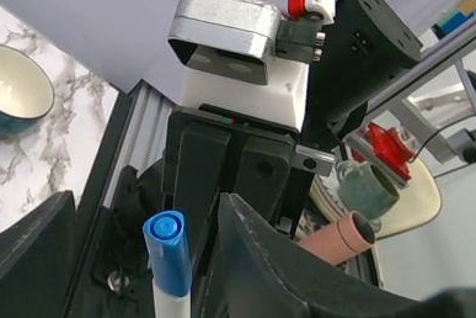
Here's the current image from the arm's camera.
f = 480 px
State the lateral offset of the light blue pen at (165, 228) with respect to the gripper tips. I need it in centimeters. Right: 0.6 centimeters.
